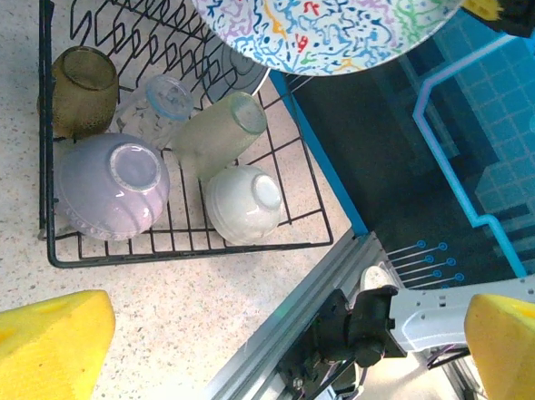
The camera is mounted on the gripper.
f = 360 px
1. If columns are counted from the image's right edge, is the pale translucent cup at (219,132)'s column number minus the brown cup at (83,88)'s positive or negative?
Negative.
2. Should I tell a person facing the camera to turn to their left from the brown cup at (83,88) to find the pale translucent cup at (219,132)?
Yes.
